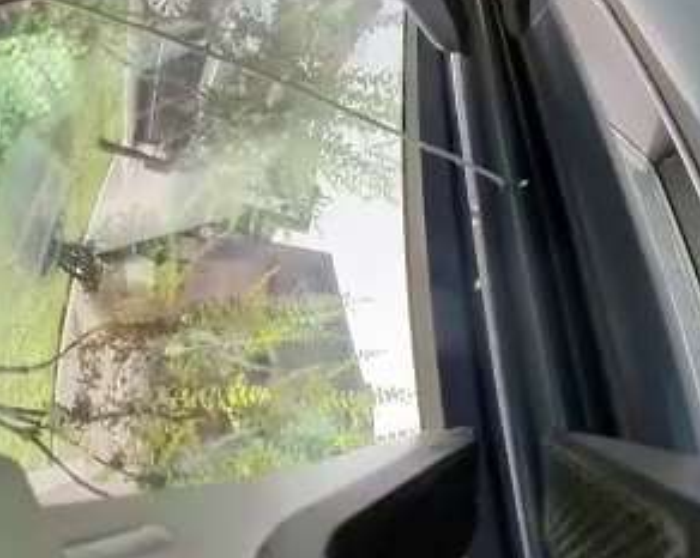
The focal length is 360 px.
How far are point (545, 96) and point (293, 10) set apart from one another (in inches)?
11.17

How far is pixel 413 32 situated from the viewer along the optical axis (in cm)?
29.1

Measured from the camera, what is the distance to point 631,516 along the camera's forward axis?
0.050 m

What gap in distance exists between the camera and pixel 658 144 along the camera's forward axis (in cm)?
53.8

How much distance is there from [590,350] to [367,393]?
0.118 meters

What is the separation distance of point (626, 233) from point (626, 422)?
0.267ft

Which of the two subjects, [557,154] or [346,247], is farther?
[346,247]

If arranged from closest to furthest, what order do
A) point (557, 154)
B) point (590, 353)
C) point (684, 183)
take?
point (590, 353), point (557, 154), point (684, 183)

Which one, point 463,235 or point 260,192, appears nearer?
point 463,235

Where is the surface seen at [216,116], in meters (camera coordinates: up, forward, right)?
(0.114, 0.267, -0.103)

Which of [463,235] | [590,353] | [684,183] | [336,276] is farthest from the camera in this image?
[684,183]

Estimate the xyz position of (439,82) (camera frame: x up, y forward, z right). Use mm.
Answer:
(148, 247, 58)

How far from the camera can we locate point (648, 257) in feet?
0.385

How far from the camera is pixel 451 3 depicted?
121 millimetres

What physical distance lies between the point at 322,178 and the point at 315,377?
12.5 centimetres

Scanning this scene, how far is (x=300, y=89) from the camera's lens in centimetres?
28.0

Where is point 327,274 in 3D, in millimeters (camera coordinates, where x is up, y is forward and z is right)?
(3, 222, -13)

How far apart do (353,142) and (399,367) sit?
6.28 inches

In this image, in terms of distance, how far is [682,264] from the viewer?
510mm

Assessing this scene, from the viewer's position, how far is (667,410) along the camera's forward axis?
96mm

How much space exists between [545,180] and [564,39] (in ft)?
0.378

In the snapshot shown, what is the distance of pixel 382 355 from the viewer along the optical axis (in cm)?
20.3

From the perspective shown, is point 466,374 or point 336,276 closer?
point 466,374
